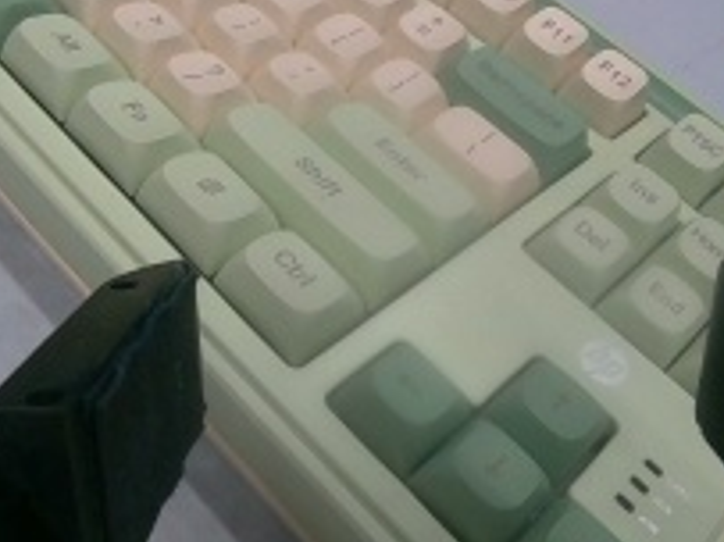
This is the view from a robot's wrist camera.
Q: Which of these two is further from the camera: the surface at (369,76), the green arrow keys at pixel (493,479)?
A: surface at (369,76)
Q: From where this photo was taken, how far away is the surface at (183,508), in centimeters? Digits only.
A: 13.6
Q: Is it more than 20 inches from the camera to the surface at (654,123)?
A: Nope
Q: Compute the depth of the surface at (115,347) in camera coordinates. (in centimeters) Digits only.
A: 7.6
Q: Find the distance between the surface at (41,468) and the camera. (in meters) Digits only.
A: 0.067
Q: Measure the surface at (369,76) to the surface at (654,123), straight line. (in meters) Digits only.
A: 0.076
